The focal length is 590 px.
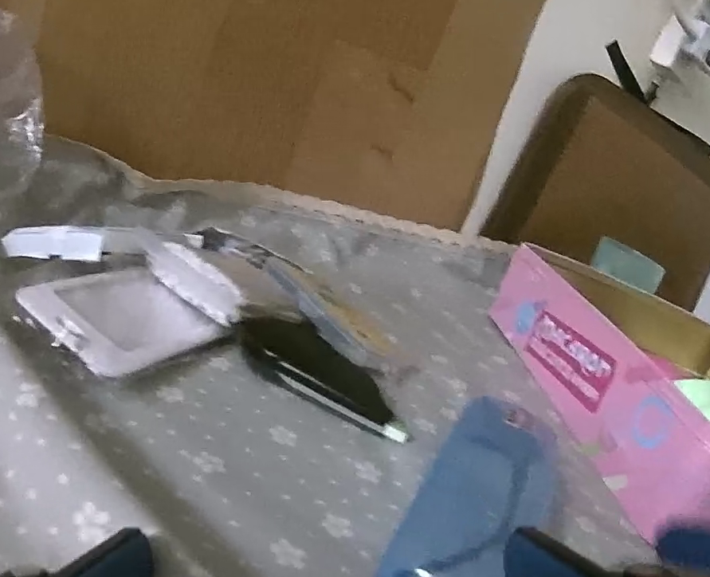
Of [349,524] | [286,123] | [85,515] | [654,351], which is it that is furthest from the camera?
[654,351]

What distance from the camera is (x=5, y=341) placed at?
0.638 feet

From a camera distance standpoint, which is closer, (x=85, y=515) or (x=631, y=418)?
(x=85, y=515)

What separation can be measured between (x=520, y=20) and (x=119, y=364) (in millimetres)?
449

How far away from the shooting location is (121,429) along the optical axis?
0.20 metres

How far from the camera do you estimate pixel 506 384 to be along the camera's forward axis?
1.209 ft

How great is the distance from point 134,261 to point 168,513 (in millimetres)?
161

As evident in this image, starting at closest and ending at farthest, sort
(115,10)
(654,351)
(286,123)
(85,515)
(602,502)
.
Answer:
(85,515) < (602,502) < (115,10) < (286,123) < (654,351)

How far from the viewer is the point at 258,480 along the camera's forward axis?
19.9 centimetres

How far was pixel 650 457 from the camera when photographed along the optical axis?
267 millimetres

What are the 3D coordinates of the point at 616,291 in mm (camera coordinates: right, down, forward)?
(244, -5, 523)

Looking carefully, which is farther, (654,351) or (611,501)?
(654,351)

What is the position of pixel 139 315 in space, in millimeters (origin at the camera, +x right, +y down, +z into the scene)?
(-95, 10, 253)

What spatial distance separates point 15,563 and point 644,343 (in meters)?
0.57

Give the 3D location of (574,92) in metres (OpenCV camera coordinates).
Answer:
(0.202, -0.190, 0.510)

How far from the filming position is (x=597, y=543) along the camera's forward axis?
0.23 meters

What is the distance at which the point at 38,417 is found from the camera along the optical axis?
0.16 meters

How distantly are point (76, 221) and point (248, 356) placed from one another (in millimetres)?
190

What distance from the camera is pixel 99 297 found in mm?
249

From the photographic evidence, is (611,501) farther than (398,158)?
No

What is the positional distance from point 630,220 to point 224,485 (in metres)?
0.54

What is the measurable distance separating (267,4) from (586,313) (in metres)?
0.32

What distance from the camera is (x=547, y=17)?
490 mm
